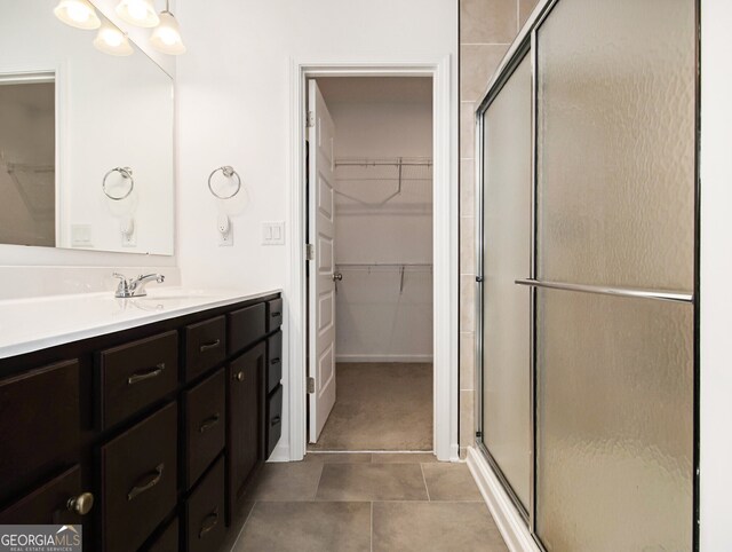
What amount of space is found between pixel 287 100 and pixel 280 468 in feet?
5.80

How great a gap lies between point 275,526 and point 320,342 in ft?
2.99

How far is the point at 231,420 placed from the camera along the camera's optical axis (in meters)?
1.25

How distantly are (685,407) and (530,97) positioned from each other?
1.01 metres

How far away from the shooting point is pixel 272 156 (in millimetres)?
1896

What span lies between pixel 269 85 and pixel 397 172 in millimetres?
2136

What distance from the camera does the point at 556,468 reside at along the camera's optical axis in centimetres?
104

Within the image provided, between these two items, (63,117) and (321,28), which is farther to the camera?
(321,28)

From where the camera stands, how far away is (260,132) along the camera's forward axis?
6.23ft

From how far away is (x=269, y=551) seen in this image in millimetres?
1267

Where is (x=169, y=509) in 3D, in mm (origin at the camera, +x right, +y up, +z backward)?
(-454, -539, -888)

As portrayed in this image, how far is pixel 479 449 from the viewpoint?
1.78m

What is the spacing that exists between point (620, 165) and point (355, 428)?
193 cm

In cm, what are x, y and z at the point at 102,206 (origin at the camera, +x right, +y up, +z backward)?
(-101, 27, -148)

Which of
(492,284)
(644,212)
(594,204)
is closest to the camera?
(644,212)

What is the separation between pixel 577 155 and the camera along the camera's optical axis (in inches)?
36.9

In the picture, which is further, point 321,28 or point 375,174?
point 375,174

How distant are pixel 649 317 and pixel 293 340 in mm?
1506

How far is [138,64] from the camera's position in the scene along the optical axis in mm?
1675

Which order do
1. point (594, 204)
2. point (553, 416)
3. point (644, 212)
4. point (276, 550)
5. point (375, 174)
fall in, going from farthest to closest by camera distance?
point (375, 174) > point (276, 550) > point (553, 416) > point (594, 204) > point (644, 212)

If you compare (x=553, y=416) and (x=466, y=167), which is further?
(x=466, y=167)

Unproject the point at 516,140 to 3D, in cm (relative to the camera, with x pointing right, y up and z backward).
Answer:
(53, 48, -136)

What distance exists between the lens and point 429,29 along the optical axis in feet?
6.13
